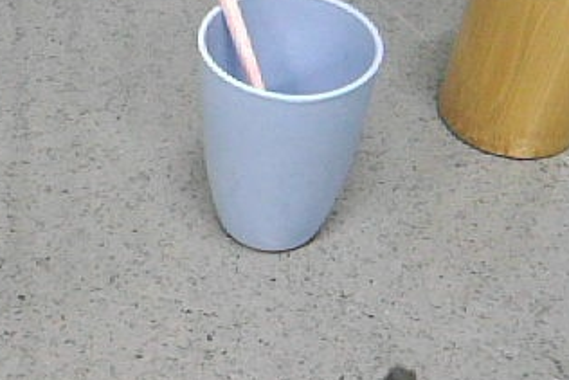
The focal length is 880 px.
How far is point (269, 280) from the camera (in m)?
0.425
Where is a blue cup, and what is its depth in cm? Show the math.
Position in the image: (281, 143)
Edge pixels: (204, 119), (362, 119)
Size in the image = 362 − 204 = 158 px
Physical size ≈ 6.8 cm
Distance = focal length × physical size / size in the image = 880 × 6.8 / 158 = 37.9 cm
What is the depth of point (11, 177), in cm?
46.3
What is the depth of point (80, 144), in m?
0.483
